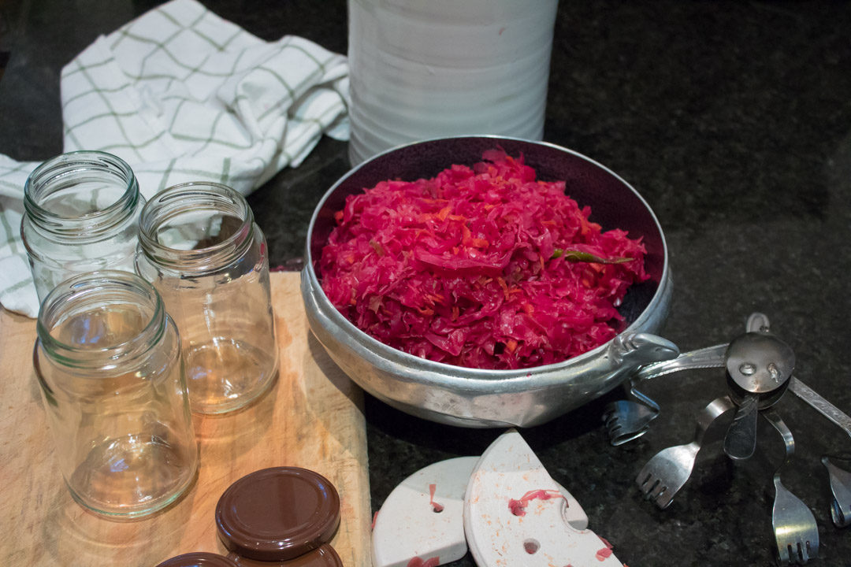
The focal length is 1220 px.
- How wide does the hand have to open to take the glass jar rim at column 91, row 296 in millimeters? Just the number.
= 68
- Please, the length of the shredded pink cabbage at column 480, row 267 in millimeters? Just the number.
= 193
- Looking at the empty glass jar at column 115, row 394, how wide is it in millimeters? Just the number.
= 80
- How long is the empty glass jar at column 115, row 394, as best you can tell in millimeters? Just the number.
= 138
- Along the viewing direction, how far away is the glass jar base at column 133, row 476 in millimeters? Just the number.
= 696
